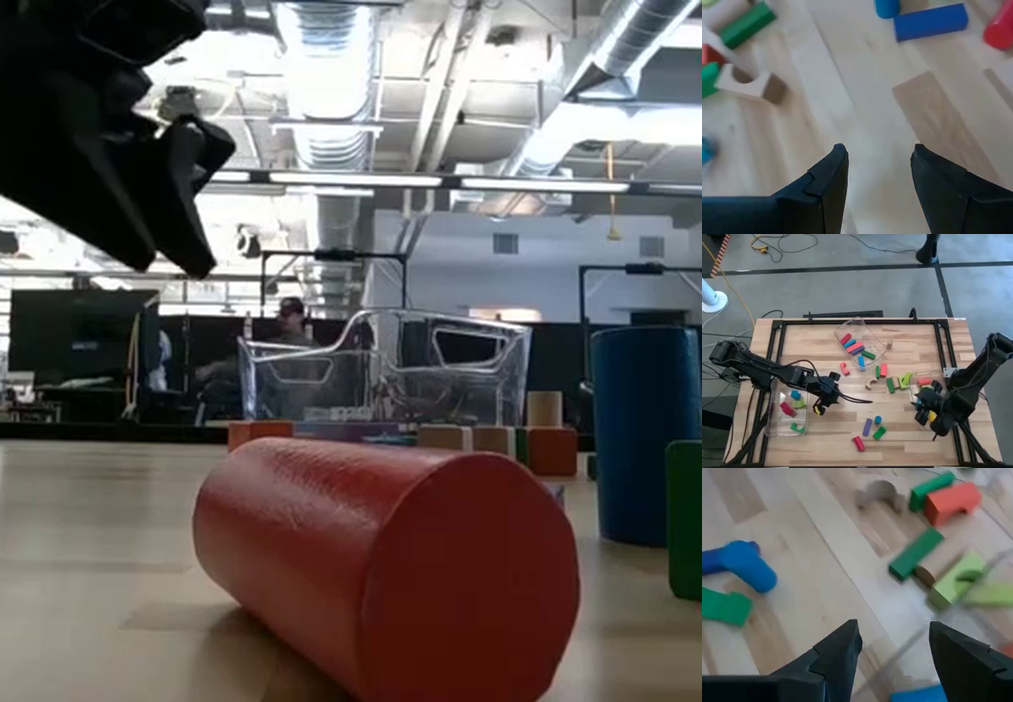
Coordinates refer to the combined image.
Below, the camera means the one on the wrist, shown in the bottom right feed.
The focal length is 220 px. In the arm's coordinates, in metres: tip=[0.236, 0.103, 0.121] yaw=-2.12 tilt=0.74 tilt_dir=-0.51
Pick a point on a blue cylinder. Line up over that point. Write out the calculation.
Blue cylinder: pixel (749, 566)
Spot straight below the gripper: (889, 655)
Offset right in the image ≈ -0.132 m
Offset up in the image ≈ 0.076 m
Image right, in the arm's axes = (cos(yaw), sin(yaw)) = (cos(-2.12), sin(-2.12)) = (-0.522, -0.853)
Image up, in the arm's axes = (-sin(yaw), cos(yaw)) = (0.853, -0.522)
Move = offset right × image right + offset up × image up = -0.132 × (-0.522, -0.853) + 0.076 × (0.853, -0.522) = (0.134, 0.073) m
Goal = tip + move = (0.236, 0.103) + (0.134, 0.073) = (0.370, 0.176) m
Distance to move = √(0.134² + 0.073²) = 0.153 m
Already lined up (within 0.02 m)? 0.153 ≥ 0.02, so no
